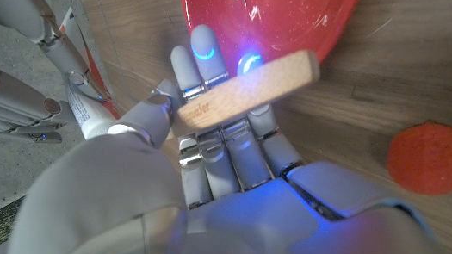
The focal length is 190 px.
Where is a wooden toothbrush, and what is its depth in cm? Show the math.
Pixel: (247, 88)
Edge pixels: (237, 77), (252, 109)
Apparent size = √((252 − 237)² + (109 − 77)²) = 35 px
Real size ≈ 1.7 cm
Depth = focal length × real size / apparent size = 190 × 1.7 / 35 = 9.2 cm
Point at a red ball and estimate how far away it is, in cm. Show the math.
Pixel: (433, 157)
Edge pixels: (424, 194), (442, 124)
Apparent size = √((442 − 424)² + (194 − 124)²) = 72 px
Real size ≈ 4.3 cm
Depth = focal length × real size / apparent size = 190 × 4.3 / 72 = 11.3 cm
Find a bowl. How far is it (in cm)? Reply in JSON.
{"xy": [269, 15], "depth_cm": 18.7}
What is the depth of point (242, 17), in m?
0.205
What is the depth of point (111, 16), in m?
0.518
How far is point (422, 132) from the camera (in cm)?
12.2
